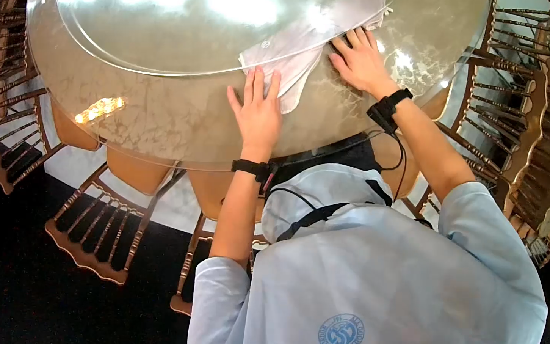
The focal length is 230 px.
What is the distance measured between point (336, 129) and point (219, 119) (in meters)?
0.264

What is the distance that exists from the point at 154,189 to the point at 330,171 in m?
0.803

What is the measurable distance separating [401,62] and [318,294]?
1.610 feet

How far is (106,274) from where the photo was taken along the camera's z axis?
59.4cm

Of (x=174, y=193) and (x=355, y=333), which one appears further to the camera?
(x=174, y=193)

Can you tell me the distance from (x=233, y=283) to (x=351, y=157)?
428 mm

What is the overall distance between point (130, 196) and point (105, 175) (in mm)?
261

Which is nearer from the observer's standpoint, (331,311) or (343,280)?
(331,311)

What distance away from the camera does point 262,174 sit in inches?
16.97

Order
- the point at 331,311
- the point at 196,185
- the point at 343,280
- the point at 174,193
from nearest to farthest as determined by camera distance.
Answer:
the point at 331,311, the point at 343,280, the point at 196,185, the point at 174,193

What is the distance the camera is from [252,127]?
428 mm

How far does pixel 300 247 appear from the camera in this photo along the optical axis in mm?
303

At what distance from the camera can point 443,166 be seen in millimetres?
280

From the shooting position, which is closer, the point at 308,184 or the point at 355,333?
the point at 355,333

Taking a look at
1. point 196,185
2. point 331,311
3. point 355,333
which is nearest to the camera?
point 355,333

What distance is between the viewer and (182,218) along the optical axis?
4.719 ft

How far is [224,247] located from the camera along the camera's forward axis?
0.349 m

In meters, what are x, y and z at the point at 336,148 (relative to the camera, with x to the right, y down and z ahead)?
(0.157, -0.060, 0.578)

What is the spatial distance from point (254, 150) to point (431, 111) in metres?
0.796

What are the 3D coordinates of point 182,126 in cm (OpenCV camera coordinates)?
(-21.5, -10.3, 50.5)

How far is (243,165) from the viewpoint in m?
0.418

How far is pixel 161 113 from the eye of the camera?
1.598ft

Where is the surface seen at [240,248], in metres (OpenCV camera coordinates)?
(-0.054, 0.120, 0.350)
